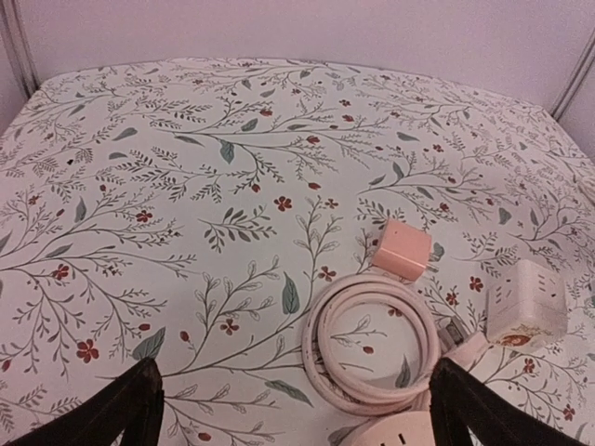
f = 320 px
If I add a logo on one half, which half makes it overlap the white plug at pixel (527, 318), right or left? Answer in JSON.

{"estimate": "right"}

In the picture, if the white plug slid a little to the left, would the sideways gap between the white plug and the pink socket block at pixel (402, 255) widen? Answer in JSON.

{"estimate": "no"}

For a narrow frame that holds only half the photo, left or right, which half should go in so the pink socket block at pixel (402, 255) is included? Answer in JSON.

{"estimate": "right"}

